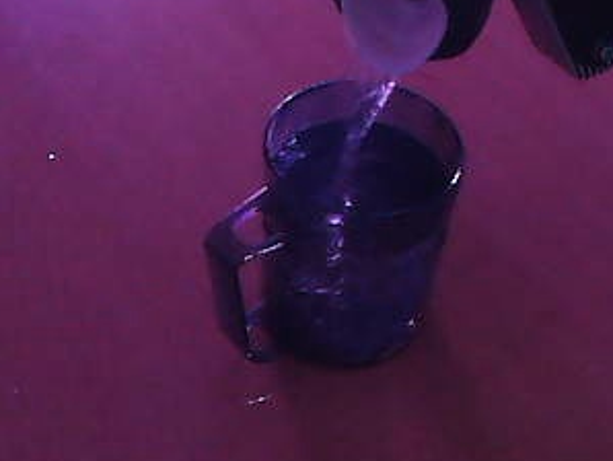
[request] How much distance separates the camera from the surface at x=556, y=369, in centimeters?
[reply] Its depth is about 41.5cm.
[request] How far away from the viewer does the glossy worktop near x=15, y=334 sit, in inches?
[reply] 16.6in.
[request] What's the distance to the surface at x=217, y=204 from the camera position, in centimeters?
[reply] The camera is 47.2cm from the surface at x=217, y=204.
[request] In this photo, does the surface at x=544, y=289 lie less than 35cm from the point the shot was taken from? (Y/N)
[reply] N
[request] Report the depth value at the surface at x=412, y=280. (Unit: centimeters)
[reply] Approximately 37.6cm.
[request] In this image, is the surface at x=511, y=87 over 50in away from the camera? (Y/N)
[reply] N
